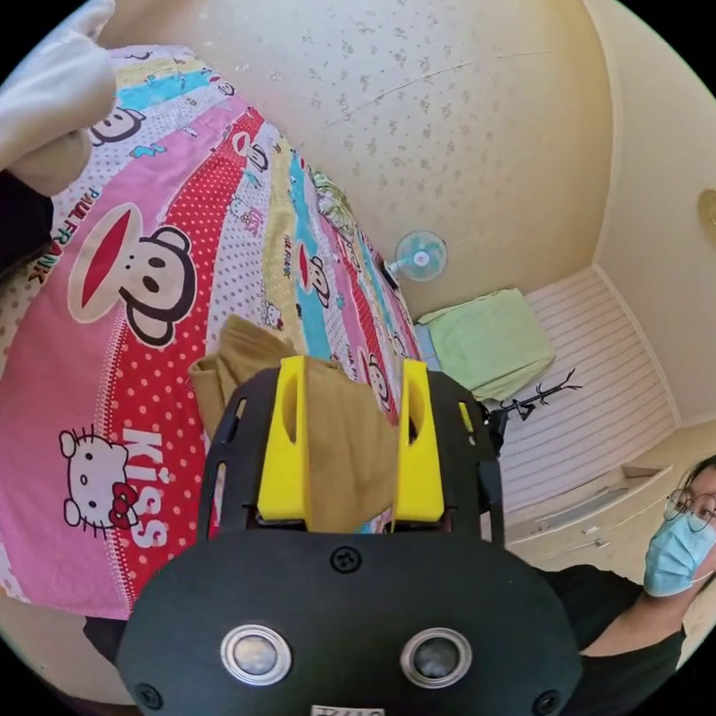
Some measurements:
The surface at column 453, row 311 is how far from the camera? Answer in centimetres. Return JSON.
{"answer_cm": 229.4}
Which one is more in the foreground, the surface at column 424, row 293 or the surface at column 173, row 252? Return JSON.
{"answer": "surface at column 173, row 252"}
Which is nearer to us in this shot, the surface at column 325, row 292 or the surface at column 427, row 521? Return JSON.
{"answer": "surface at column 427, row 521"}
